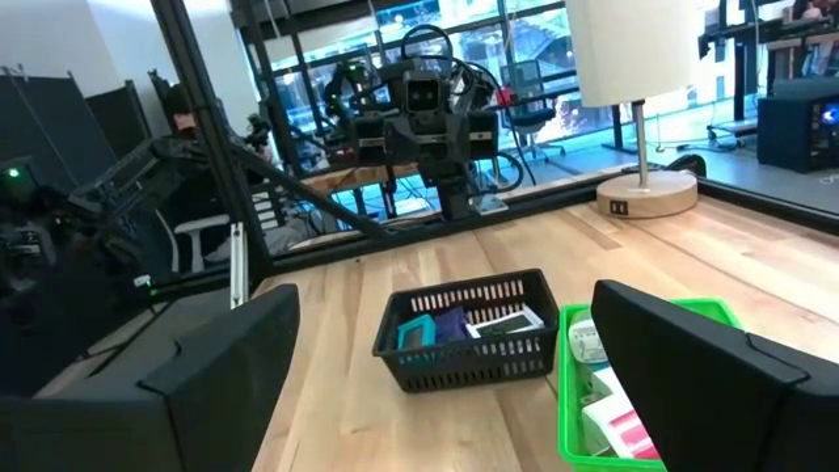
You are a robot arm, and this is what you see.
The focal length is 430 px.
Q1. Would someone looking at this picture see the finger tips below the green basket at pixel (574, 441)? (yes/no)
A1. no

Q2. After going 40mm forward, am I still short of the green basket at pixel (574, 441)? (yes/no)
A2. yes

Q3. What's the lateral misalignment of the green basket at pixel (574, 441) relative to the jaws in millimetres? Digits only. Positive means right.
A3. +79

